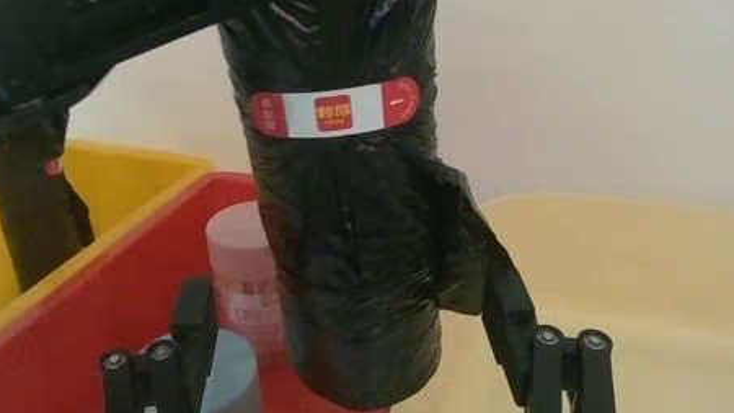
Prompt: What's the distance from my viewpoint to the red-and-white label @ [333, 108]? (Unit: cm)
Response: Close to 13.3 cm.

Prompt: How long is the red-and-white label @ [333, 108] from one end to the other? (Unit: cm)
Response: About 3.6 cm, I think.

